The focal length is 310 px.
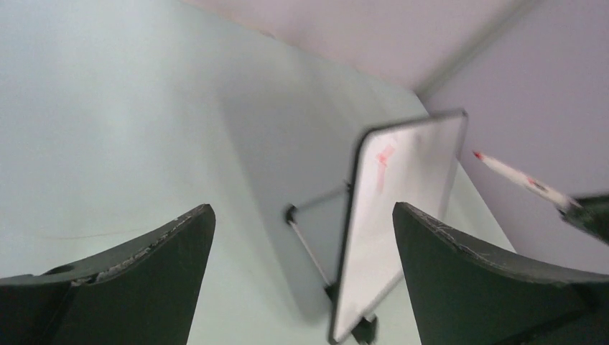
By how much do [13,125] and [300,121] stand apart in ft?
1.120

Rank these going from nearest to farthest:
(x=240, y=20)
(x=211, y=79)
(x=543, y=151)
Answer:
(x=211, y=79), (x=240, y=20), (x=543, y=151)

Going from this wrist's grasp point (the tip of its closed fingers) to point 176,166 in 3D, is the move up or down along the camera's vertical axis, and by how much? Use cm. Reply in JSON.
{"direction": "up", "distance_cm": 2.6}

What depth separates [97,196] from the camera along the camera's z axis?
0.262m

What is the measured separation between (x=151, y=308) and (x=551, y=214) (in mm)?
871

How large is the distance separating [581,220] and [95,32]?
512 millimetres

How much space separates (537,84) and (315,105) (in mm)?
579

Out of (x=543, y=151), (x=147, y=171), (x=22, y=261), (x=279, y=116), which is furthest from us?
(x=543, y=151)

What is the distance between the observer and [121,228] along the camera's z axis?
26.0cm

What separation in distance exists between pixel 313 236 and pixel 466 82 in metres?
0.741

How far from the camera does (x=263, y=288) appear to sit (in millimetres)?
305

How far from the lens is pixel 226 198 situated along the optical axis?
338mm

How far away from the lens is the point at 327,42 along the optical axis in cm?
67.3

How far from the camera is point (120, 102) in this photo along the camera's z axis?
0.326 m

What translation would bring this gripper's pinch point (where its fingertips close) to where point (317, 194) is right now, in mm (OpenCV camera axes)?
(17, 10, 276)

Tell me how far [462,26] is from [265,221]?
0.745 m

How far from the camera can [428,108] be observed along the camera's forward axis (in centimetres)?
95.4

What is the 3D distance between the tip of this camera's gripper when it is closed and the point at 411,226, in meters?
0.051

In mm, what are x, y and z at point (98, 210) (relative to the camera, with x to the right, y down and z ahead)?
(-175, 31, 256)

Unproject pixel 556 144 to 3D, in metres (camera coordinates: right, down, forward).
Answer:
(0.577, -0.065, 0.705)

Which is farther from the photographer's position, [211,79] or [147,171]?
[211,79]

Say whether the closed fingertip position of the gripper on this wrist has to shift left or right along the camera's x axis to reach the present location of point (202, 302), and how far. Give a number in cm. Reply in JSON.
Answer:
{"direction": "left", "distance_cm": 8.8}

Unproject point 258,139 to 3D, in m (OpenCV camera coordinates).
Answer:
(-0.065, -0.045, 0.418)

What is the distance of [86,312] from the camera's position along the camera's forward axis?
2.48 inches

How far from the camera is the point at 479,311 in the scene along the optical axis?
7.6 centimetres

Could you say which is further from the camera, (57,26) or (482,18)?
(482,18)

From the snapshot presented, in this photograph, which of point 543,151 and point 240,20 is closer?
point 240,20
